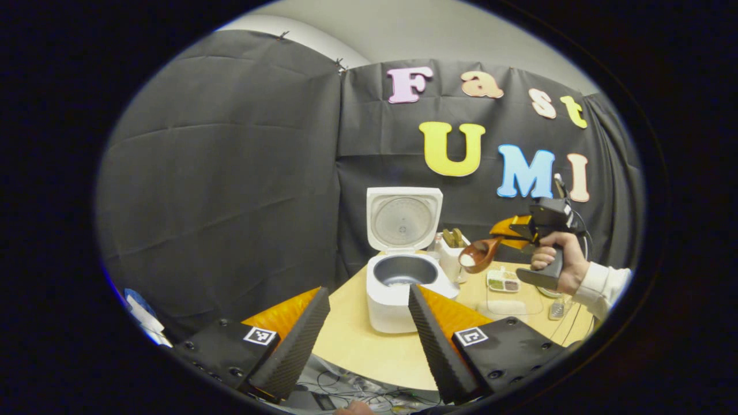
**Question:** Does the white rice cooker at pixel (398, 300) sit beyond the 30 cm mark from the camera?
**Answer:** yes

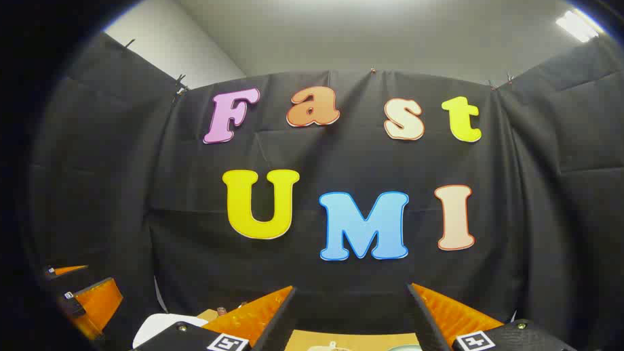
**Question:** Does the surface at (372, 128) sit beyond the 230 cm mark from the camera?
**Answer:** no

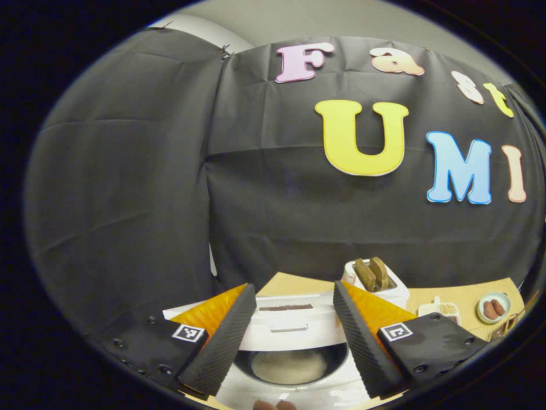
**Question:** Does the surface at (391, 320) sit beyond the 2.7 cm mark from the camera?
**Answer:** yes

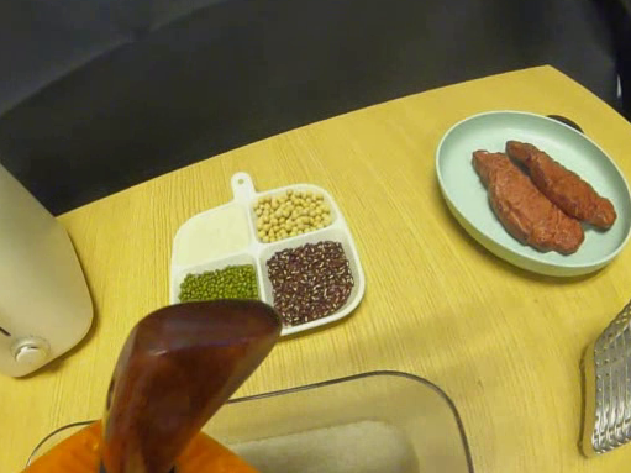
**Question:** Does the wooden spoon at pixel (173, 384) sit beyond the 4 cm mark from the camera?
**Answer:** yes

